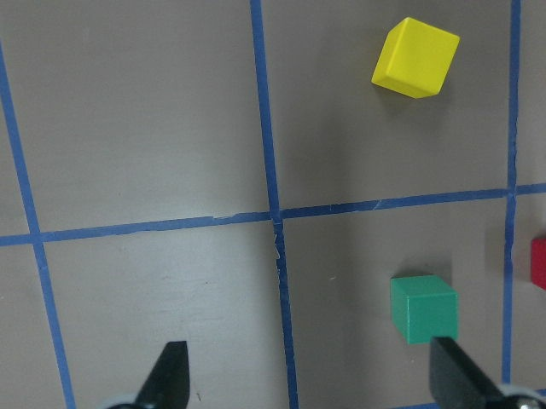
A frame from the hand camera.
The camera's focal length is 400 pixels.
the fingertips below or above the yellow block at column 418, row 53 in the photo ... Below.
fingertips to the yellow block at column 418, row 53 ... 27.0cm.
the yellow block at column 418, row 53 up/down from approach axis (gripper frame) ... 16.4cm up.
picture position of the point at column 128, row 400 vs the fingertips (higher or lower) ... Lower.
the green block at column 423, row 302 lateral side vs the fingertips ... Right.
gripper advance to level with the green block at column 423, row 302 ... 20.1cm.
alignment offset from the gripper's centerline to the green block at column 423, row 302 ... 12.3cm right / 5.4cm down.
